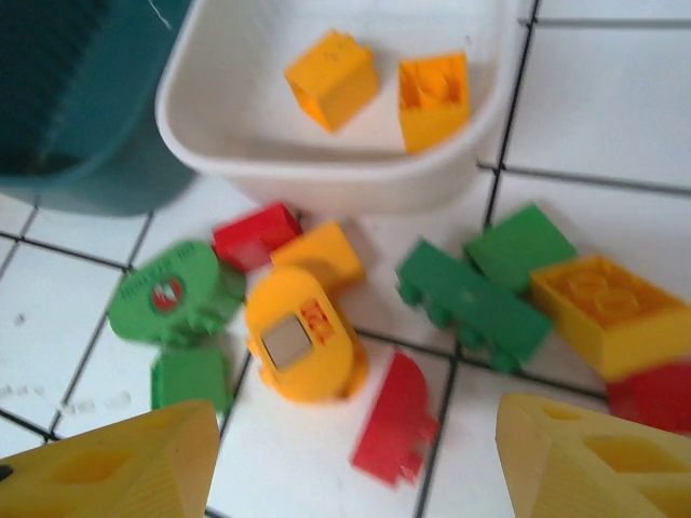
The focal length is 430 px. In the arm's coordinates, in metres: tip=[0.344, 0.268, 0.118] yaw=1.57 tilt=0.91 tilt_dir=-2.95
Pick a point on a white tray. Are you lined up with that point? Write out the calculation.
White tray: pixel (231, 119)
Spot straight below the gripper: (404, 435)
Offset right in the picture ≈ -0.090 m
Offset up in the picture ≈ 0.177 m
Picture right, in the arm's axes = (cos(yaw), sin(yaw)) = (cos(1.57), sin(1.57)) = (0.001, 1.000)
Picture up, in the arm's axes = (-sin(yaw), cos(yaw)) = (-1.000, 0.001)
Move = offset right × picture right + offset up × picture up = -0.090 × (0.001, 1.000) + 0.177 × (-1.000, 0.001) = (-0.177, -0.090) m
Goal = tip + move = (0.344, 0.268) + (-0.177, -0.090) = (0.167, 0.178) m
Length of the move = √((-0.177)² + (-0.090)²) = 0.199 m
Lined up (within 0.02 m)? 0.199 ≥ 0.02, so no
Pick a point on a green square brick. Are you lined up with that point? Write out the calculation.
Green square brick: pixel (526, 243)
Spot straight below the gripper: (404, 435)
Offset right in the picture ≈ 0.058 m
Offset up in the picture ≈ 0.077 m
Picture right, in the arm's axes = (cos(yaw), sin(yaw)) = (cos(1.57), sin(1.57)) = (0.001, 1.000)
Picture up, in the arm's axes = (-sin(yaw), cos(yaw)) = (-1.000, 0.001)
Move = offset right × picture right + offset up × picture up = 0.058 × (0.001, 1.000) + 0.077 × (-1.000, 0.001) = (-0.077, 0.058) m
Goal = tip + move = (0.344, 0.268) + (-0.077, 0.058) = (0.267, 0.326) m
Length of the move = √((-0.077)² + 0.058²) = 0.096 m
Lined up (within 0.02 m)? 0.096 ≥ 0.02, so no
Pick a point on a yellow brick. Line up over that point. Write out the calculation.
Yellow brick: pixel (624, 324)
Spot straight below the gripper: (404, 435)
Offset right in the picture ≈ 0.078 m
Offset up in the picture ≈ 0.030 m
Picture right, in the arm's axes = (cos(yaw), sin(yaw)) = (cos(1.57), sin(1.57)) = (0.001, 1.000)
Picture up, in the arm's axes = (-sin(yaw), cos(yaw)) = (-1.000, 0.001)
Move = offset right × picture right + offset up × picture up = 0.078 × (0.001, 1.000) + 0.030 × (-1.000, 0.001) = (-0.030, 0.078) m
Goal = tip + move = (0.344, 0.268) + (-0.030, 0.078) = (0.314, 0.346) m
Length of the move = √((-0.030)² + 0.078²) = 0.084 m
Lined up already (within 0.02 m)? 0.084 ≥ 0.02, so no
